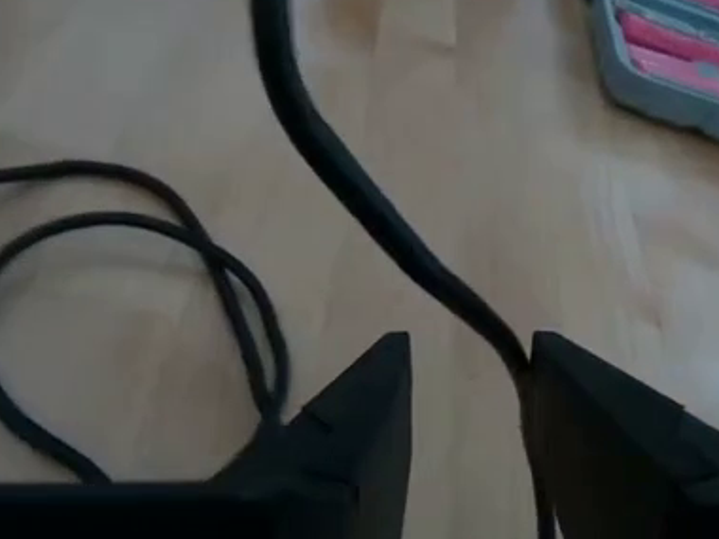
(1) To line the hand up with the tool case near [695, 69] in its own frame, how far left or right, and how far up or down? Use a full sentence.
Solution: To line the gripper up with the tool case near [695, 69] in its own frame, it should move 15.2 cm right and 3.2 cm up.
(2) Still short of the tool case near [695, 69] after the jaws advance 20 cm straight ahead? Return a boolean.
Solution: true
